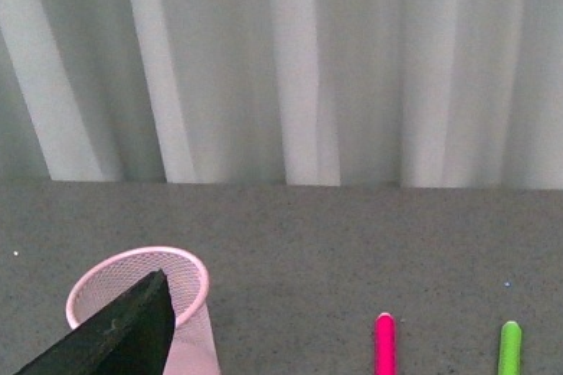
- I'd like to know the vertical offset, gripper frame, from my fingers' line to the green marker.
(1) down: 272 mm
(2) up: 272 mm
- 1
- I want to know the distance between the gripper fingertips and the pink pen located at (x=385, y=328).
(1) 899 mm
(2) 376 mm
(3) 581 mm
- 2
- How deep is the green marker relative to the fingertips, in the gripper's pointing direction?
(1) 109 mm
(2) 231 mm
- 2
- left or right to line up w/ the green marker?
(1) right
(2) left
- 1
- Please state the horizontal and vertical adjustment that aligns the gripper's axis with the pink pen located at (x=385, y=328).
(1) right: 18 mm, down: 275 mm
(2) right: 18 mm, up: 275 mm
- 1
